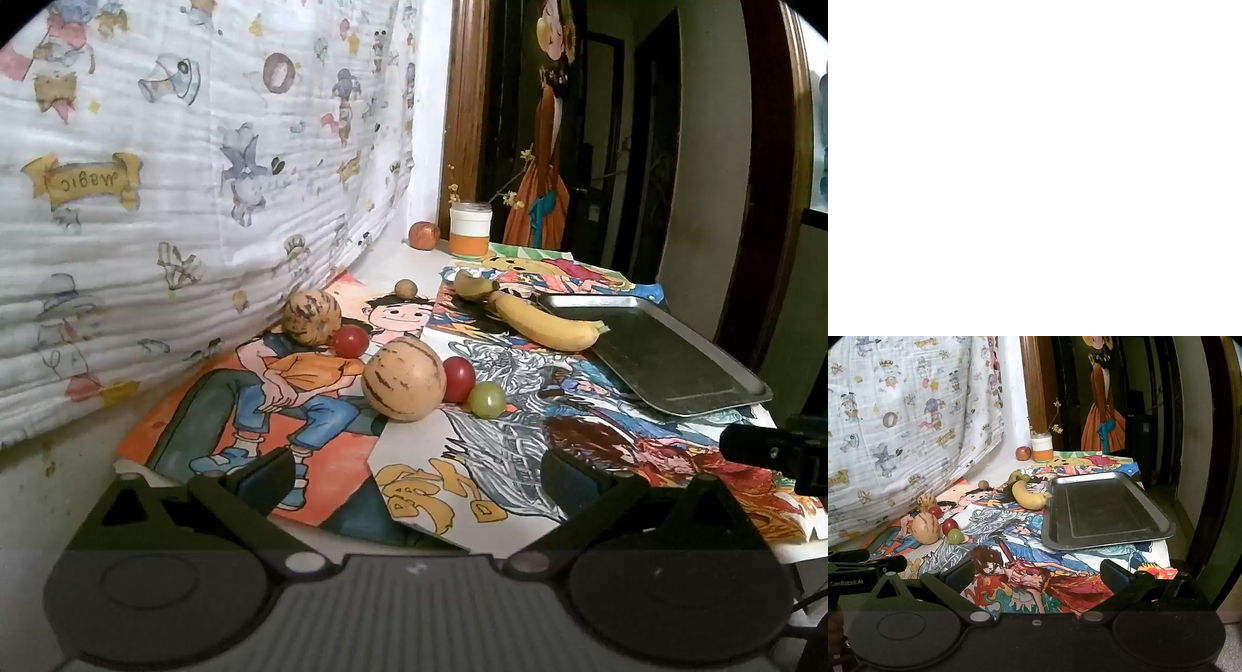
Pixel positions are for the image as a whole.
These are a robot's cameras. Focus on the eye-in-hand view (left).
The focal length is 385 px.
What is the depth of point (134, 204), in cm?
14.9
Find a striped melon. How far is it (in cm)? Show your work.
Pixel: (403, 378)
Edge pixels: (374, 410), (435, 352)
Size in pixels = sqrt((435 - 374)^2 + (410 - 352)^2) = 84 px
Physical size: about 5.1 cm
Depth = focal length * physical size / size in pixels = 385 * 5.1 / 84 = 23.4 cm
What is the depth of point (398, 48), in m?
0.465
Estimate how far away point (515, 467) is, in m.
0.210
